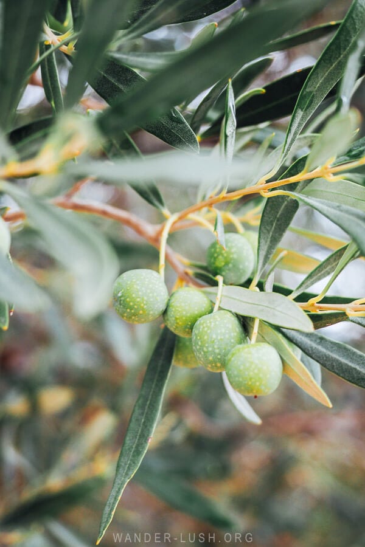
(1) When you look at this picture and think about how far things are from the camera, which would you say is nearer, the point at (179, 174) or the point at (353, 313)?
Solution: the point at (179, 174)
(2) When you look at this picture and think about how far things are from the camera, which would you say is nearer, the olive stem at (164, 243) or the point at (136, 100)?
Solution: the point at (136, 100)
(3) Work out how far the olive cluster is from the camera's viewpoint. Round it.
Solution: ~0.18 m
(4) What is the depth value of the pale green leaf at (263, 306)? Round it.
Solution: ~0.17 m
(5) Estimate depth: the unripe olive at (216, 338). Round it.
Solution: ~0.18 m
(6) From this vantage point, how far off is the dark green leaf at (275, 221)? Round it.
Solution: ~0.19 m
